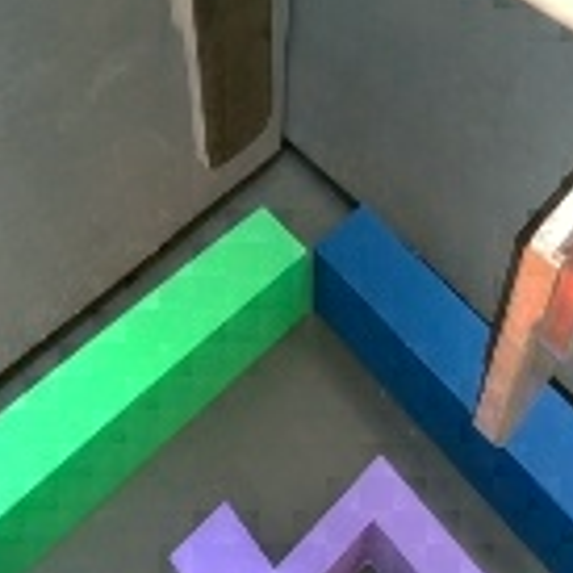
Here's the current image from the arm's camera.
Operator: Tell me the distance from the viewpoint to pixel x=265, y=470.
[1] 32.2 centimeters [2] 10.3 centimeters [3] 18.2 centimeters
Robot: [1]
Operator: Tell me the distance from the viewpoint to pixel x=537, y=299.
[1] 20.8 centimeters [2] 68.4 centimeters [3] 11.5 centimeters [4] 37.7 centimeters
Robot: [3]
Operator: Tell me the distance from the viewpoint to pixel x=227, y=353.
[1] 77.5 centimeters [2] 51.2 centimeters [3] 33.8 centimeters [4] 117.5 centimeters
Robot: [3]
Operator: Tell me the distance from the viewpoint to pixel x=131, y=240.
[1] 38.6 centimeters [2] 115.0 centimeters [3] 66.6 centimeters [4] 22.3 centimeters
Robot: [1]
